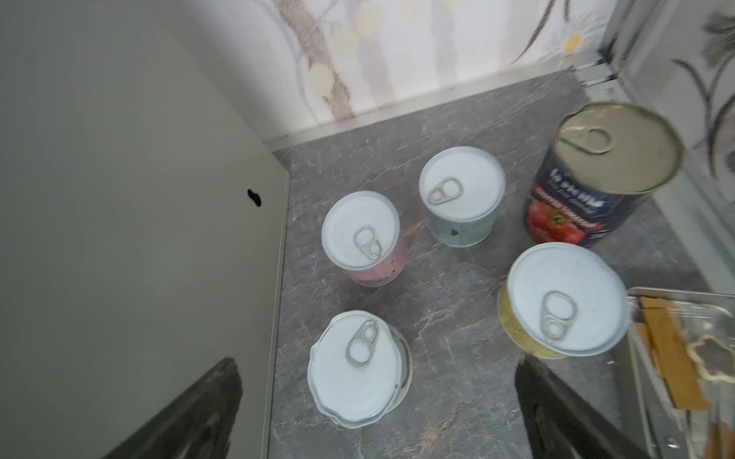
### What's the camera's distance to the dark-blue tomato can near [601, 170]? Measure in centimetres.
Around 18.0 centimetres.

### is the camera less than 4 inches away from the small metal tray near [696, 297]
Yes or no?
no

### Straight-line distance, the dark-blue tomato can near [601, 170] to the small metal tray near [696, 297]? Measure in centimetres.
About 13.8 centimetres.

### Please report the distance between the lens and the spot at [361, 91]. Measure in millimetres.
Looks like 406 millimetres.

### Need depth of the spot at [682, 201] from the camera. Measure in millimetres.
I'd estimate 271 millimetres.

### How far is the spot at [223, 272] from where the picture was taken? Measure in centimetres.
Roughly 25.0 centimetres from the viewpoint.

